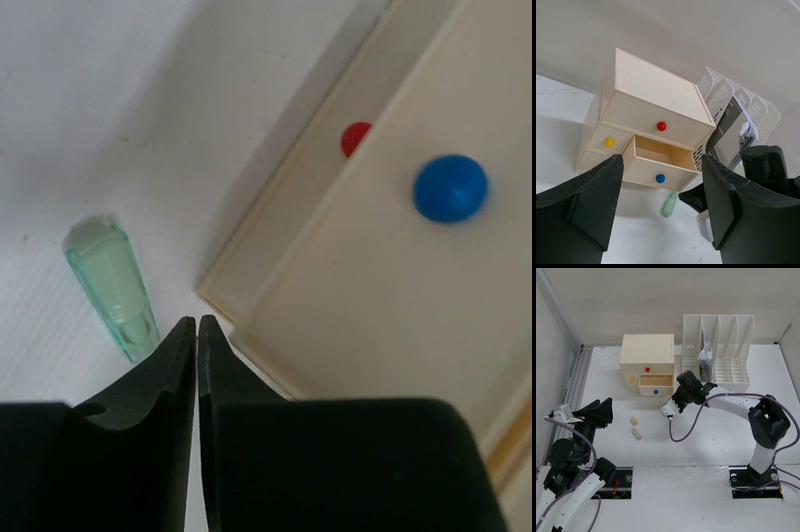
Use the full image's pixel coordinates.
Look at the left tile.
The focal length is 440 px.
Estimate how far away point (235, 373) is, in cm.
9.4
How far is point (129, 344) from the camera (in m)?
0.224
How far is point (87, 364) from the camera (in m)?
0.225
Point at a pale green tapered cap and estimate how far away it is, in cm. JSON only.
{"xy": [112, 288], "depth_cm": 19.8}
